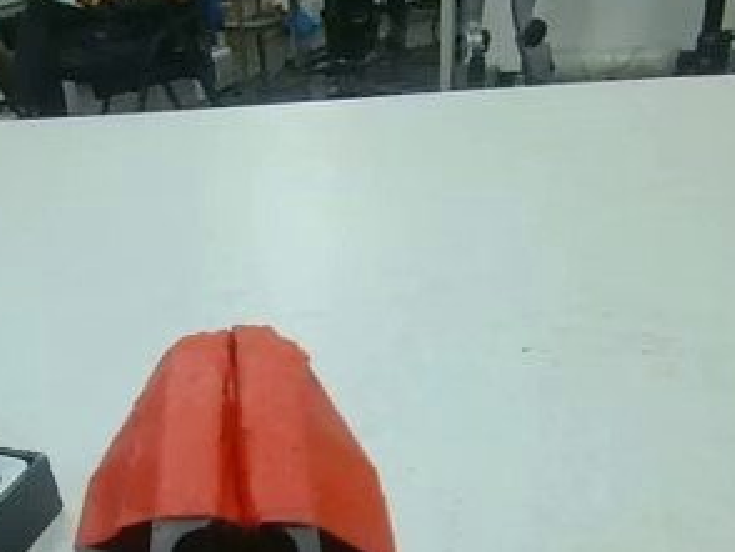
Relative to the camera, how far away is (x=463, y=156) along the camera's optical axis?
0.53 metres

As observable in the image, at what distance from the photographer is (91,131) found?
27.69 inches

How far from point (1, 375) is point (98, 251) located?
0.446 feet

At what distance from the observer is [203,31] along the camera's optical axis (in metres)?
2.70

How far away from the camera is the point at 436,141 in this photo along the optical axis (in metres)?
0.57

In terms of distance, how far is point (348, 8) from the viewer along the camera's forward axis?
3417 millimetres

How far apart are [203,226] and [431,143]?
0.19m

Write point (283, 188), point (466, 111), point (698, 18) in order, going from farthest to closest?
point (698, 18) > point (466, 111) > point (283, 188)

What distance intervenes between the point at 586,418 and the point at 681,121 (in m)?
0.35

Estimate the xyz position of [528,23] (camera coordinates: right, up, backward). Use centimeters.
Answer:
(48.3, 77.2, -266.5)

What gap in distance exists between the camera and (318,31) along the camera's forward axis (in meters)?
3.75

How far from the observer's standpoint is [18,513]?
194 mm

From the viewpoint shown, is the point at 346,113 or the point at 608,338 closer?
the point at 608,338

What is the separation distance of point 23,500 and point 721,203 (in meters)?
0.36

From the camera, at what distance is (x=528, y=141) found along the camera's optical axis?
21.52 inches

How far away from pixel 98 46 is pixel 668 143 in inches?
94.01

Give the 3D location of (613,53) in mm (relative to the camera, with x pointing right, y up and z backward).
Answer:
(822, 742, -2962)

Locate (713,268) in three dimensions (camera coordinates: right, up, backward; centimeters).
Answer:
(14.3, 0.0, -35.2)

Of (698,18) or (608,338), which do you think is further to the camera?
(698,18)

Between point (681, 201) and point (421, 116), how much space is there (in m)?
0.26

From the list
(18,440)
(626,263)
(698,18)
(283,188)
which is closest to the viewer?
(18,440)

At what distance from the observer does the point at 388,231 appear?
16.33 inches

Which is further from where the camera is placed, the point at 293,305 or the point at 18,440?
the point at 293,305
